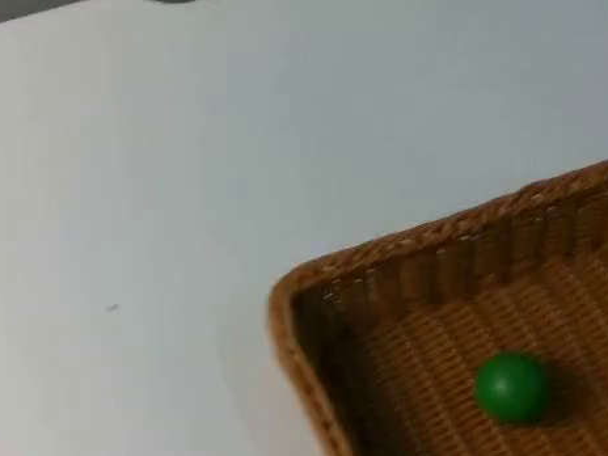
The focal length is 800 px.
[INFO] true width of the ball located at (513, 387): 4.2 cm
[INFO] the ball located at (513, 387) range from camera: 47.2 cm
